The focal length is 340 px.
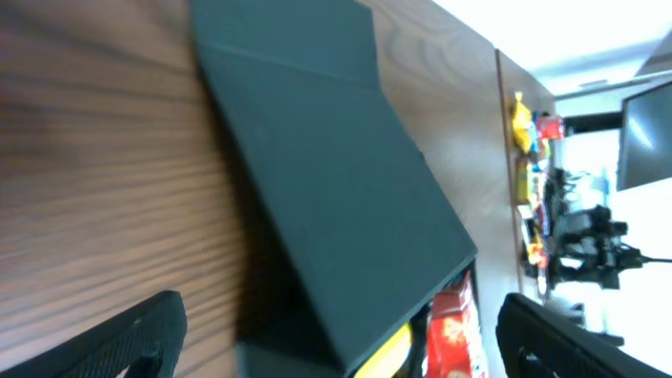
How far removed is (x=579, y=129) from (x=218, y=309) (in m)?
1.483

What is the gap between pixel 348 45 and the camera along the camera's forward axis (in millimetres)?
302

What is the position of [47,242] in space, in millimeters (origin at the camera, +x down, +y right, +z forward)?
(21, -112, 131)

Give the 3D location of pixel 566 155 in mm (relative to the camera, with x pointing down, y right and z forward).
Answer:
(-164, 1147, 1700)

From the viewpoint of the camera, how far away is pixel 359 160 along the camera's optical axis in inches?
9.56

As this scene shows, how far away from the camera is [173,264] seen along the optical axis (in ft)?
0.556

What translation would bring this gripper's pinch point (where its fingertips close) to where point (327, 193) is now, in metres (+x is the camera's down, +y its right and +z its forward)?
(-0.031, -0.005, 0.101)

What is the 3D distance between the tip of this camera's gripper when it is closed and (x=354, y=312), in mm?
75

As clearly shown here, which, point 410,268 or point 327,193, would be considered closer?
point 327,193

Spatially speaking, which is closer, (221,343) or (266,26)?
(221,343)

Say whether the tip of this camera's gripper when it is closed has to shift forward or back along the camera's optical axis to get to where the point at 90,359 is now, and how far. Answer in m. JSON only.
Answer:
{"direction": "back", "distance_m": 0.032}

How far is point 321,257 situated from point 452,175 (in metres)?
0.387

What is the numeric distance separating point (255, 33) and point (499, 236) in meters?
0.679

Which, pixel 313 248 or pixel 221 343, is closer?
pixel 313 248

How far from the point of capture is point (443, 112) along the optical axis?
49.1cm

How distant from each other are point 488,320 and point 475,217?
8.15 inches

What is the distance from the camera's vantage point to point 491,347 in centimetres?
64.6

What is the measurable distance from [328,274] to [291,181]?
5.2 cm

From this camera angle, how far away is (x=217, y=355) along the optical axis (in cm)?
18.6

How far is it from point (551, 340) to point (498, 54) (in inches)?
35.31

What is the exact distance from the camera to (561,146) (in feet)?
5.375

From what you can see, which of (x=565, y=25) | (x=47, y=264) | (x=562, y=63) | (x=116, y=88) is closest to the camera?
(x=47, y=264)

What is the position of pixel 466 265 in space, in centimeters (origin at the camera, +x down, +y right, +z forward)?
(6.4, 10.8, 28.5)

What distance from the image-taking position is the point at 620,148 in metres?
1.229

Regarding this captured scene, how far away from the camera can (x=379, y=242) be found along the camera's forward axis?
0.688ft

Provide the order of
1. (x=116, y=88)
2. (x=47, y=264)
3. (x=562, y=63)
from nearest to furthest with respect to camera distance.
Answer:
1. (x=47, y=264)
2. (x=116, y=88)
3. (x=562, y=63)

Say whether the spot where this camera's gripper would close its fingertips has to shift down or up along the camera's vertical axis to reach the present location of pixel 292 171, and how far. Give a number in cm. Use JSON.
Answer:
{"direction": "up", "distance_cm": 4.3}
